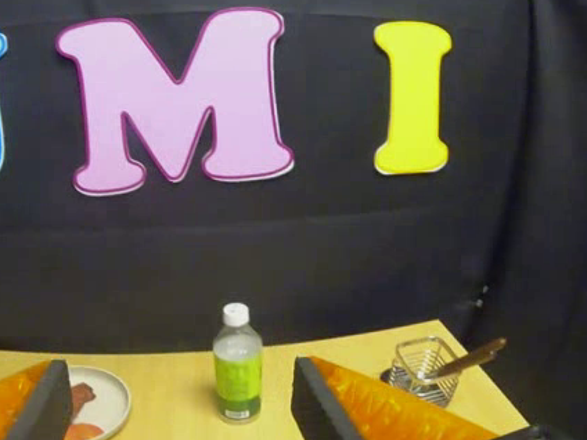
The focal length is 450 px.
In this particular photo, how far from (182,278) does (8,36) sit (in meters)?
0.551

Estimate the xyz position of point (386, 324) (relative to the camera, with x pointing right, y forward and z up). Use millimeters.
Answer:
(200, 907, -245)

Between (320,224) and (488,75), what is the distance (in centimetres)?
47.2

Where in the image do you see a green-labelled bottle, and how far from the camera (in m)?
(236, 364), 0.515 m

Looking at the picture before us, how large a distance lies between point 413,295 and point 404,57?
522 millimetres

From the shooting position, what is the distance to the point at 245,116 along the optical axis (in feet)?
2.276

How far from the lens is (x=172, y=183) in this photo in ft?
2.292

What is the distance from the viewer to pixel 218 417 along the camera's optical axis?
0.586 meters

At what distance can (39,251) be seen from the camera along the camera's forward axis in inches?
26.68

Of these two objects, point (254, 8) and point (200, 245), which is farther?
point (200, 245)

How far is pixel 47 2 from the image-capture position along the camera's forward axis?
0.552 metres

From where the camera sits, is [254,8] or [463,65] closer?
[254,8]

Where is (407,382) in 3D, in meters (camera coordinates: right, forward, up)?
(0.174, 0.601, -0.263)

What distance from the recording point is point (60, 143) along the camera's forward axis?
631mm

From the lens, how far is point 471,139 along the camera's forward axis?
82.6 centimetres

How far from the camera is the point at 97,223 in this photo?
0.688 m

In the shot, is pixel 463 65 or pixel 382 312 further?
pixel 382 312

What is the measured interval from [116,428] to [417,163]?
69.1 centimetres

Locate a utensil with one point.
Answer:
(424, 368)
